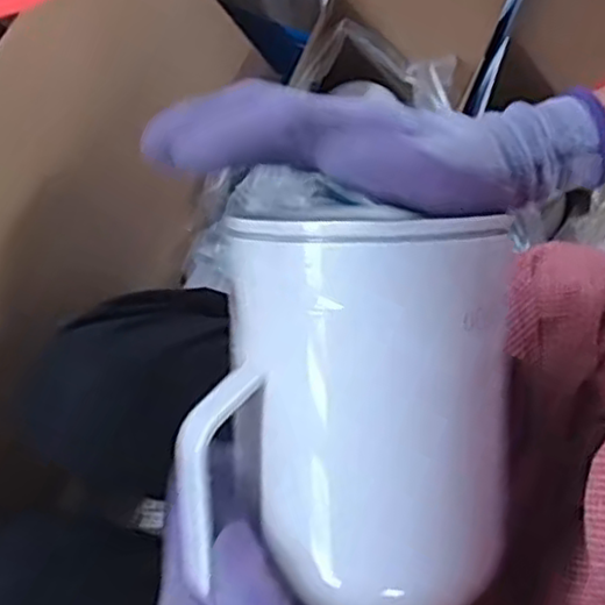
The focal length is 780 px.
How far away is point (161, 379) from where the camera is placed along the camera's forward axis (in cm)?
42.1

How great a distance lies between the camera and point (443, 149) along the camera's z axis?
0.30 m

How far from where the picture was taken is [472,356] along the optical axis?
32.8cm

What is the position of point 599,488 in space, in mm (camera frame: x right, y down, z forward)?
(125, 78, 339)

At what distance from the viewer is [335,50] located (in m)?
0.65

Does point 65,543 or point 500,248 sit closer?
point 500,248

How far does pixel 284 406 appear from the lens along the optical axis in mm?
338

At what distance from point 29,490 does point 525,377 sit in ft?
0.98

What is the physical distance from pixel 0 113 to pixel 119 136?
96 mm

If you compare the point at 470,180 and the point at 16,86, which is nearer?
the point at 470,180

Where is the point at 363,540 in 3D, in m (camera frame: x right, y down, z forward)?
(0.026, 0.101, 0.344)

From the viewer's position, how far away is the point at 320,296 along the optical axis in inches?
12.54

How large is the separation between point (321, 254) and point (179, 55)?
37.9 centimetres

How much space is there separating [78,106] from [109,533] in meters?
0.31

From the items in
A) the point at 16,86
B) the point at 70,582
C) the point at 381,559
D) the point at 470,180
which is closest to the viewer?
the point at 470,180

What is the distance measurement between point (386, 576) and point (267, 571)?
5.3cm

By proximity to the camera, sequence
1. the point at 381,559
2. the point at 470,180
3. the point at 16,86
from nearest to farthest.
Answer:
the point at 470,180, the point at 381,559, the point at 16,86

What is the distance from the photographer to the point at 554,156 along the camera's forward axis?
34.1cm

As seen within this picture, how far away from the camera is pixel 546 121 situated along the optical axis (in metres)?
0.34

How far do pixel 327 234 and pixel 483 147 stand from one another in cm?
7.8

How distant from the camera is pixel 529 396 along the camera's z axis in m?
0.43

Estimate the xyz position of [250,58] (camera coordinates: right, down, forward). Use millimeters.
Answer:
(-45, -210, 661)

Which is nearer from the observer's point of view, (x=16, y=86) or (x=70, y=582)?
(x=70, y=582)
